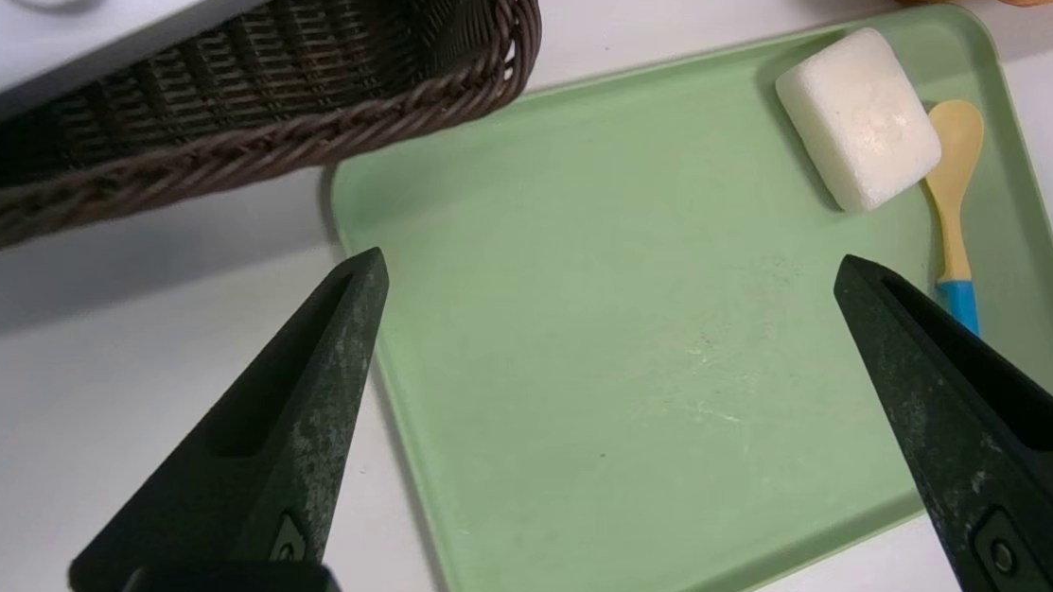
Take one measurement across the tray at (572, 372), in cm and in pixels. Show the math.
True span ≈ 27.3 cm
Edge pixels: (644, 67), (797, 570)
Apparent span = √((797 − 644)² + (570 − 67)²) = 526 px
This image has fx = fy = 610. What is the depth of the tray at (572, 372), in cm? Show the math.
Distance from the camera = focal length × true span / apparent span = 610 × 27.3 / 526 = 31.7 cm
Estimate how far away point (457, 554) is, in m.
0.286
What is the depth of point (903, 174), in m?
0.317
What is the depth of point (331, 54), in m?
0.282
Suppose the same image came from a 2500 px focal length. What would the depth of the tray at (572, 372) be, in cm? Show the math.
Distance from the camera = focal length × true span / apparent span = 2500 × 27.3 / 526 = 129.8 cm
